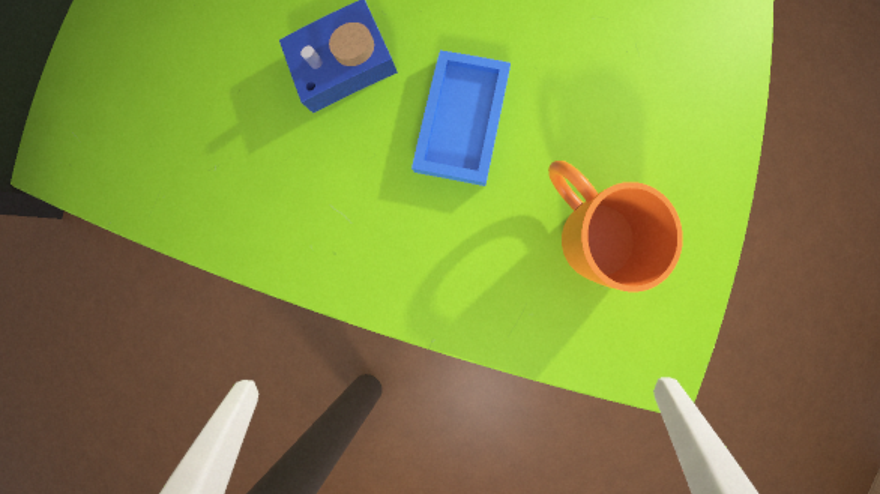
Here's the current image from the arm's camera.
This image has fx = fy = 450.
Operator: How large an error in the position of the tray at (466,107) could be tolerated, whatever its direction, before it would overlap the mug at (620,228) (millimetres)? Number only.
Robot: 47
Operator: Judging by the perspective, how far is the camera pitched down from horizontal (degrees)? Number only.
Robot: 86
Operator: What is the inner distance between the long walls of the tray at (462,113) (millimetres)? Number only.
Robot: 43
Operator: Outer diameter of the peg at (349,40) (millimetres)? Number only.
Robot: 34
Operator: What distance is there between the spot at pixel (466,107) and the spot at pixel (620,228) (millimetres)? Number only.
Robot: 162
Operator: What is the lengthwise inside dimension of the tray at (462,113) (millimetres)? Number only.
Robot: 88
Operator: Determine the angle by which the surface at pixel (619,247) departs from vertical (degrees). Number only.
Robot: 90
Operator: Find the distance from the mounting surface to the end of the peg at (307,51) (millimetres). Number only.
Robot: 23
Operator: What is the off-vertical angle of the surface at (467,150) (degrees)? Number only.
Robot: 90
